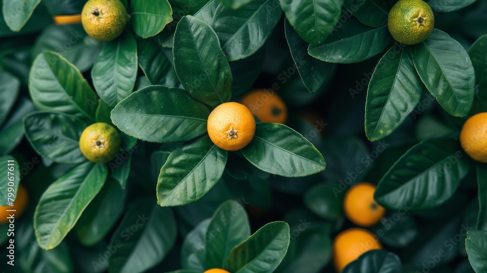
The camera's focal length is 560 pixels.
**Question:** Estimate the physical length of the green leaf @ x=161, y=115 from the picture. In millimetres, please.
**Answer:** 77

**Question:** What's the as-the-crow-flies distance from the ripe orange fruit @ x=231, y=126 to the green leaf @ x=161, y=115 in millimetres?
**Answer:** 58

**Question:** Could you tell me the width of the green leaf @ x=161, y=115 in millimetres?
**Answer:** 45

